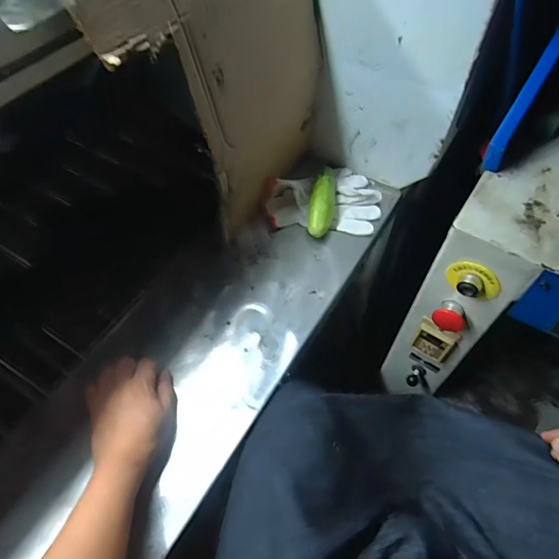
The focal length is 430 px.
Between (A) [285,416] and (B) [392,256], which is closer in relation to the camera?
(A) [285,416]

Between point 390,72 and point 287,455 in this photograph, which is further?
point 390,72

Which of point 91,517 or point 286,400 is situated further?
point 286,400

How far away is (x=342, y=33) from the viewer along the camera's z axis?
593 mm

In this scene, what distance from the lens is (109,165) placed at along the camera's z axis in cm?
84.4

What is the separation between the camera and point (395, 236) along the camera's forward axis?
92.6 cm

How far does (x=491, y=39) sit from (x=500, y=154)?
15.6 centimetres

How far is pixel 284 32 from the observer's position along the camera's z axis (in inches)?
21.95

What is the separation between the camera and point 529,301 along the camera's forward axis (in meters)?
0.472

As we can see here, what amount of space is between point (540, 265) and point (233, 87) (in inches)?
15.11

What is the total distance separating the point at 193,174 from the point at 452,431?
513mm

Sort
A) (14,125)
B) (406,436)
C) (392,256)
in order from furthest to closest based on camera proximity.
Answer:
(392,256)
(14,125)
(406,436)

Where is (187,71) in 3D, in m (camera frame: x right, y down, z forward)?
(-0.093, -0.211, 0.439)

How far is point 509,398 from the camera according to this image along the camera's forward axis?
756 mm

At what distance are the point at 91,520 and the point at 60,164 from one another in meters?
0.663

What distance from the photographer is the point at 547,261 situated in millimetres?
435

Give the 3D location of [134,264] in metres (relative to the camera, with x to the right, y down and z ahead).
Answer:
(-0.246, -0.025, 0.734)

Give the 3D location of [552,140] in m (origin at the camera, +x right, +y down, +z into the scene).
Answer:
(0.339, -0.172, 0.537)

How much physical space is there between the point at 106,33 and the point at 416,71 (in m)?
0.399

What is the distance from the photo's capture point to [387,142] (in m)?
0.682

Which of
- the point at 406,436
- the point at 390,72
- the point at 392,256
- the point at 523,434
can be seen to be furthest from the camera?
the point at 392,256

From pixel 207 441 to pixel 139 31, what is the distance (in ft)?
1.417

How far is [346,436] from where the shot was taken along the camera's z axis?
0.499m
